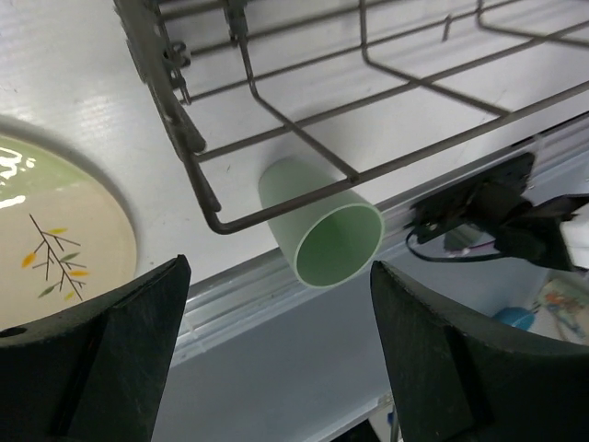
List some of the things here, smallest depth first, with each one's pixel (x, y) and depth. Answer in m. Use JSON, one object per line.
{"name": "grey wire dish rack", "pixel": [159, 62], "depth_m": 0.099}
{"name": "ceramic plate", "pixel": [66, 241], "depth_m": 0.275}
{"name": "light green cup", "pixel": [326, 242], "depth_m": 0.313}

